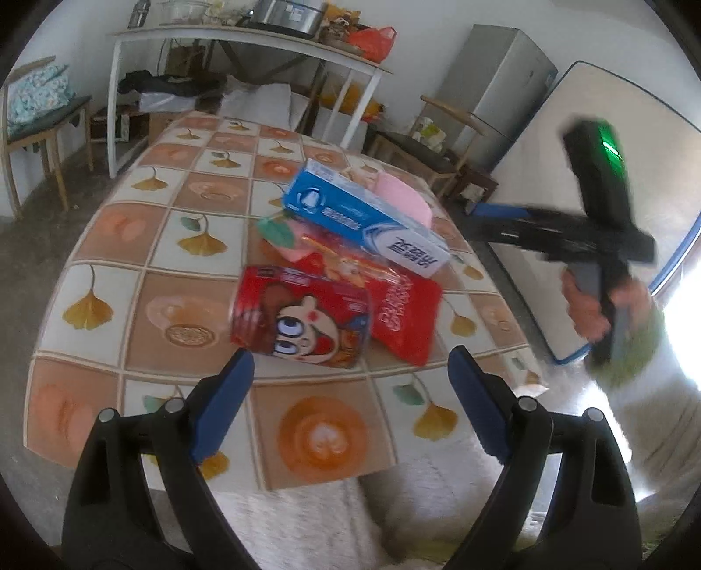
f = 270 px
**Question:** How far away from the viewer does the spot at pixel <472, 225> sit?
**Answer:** 7.0 inches.

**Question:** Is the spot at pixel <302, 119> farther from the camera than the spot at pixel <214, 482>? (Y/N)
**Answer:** Y.

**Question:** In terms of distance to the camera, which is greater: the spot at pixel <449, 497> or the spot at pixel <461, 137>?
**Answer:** The spot at pixel <461, 137>.

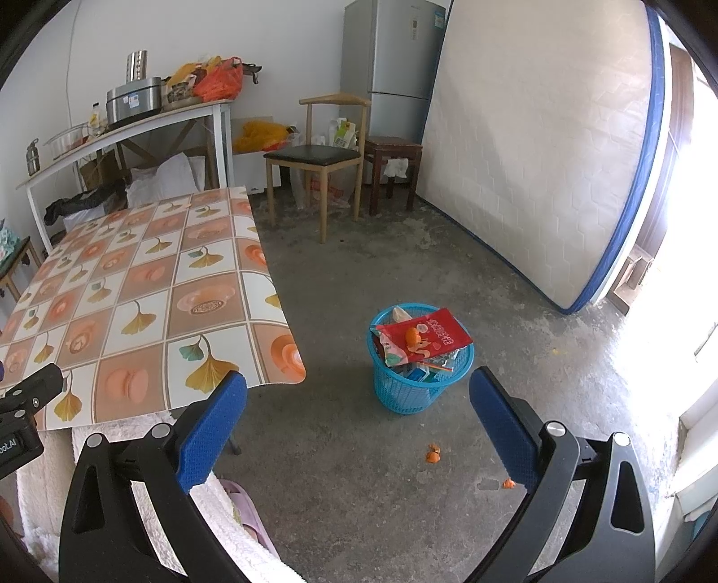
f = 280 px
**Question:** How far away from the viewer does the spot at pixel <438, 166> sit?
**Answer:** 64.8 inches.

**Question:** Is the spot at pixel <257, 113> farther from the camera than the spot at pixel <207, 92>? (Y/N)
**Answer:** Y.

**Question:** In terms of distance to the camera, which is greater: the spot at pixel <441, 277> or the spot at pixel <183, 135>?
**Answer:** The spot at pixel <183, 135>.

